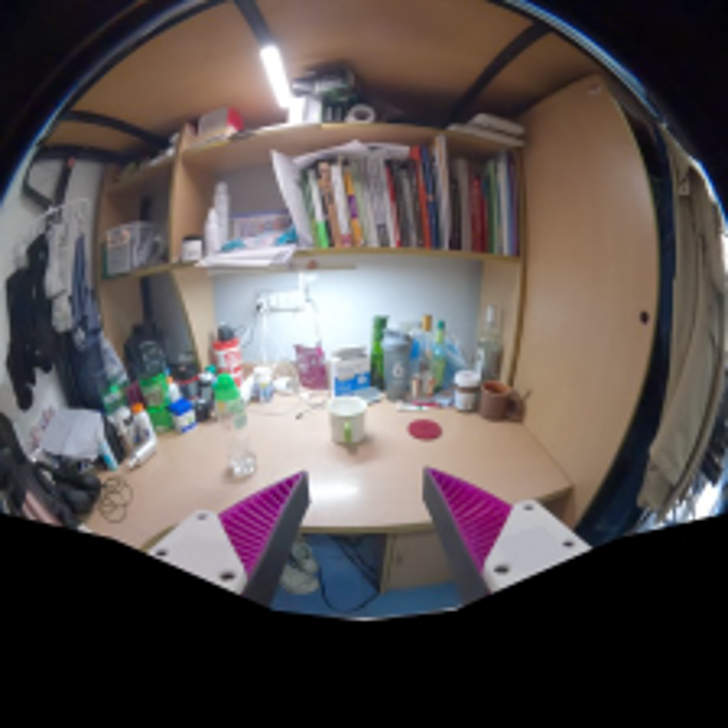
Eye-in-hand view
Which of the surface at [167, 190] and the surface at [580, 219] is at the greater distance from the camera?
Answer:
surface at [167, 190]
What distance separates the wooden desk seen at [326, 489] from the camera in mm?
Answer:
539
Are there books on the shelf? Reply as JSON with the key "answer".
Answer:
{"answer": "yes"}
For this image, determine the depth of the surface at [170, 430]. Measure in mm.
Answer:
686
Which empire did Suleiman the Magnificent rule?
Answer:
The Ottoman Empire
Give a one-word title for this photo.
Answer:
Workspace
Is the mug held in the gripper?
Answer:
No, it's on the desk.
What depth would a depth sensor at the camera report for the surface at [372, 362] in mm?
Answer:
952
